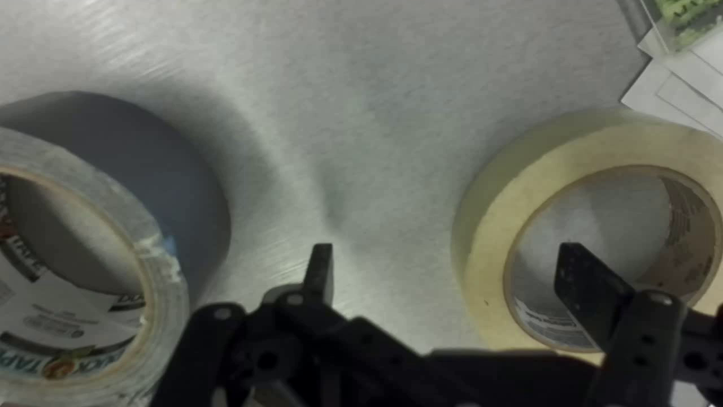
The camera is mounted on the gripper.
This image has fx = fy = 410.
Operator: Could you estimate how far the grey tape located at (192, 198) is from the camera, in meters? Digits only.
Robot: 0.141
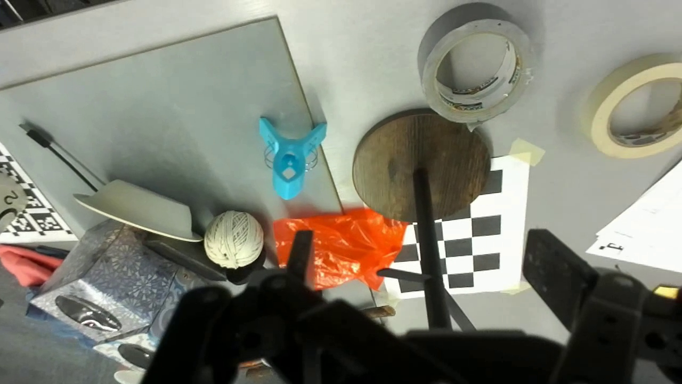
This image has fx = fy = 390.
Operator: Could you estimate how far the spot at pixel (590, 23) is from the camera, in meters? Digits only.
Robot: 0.377
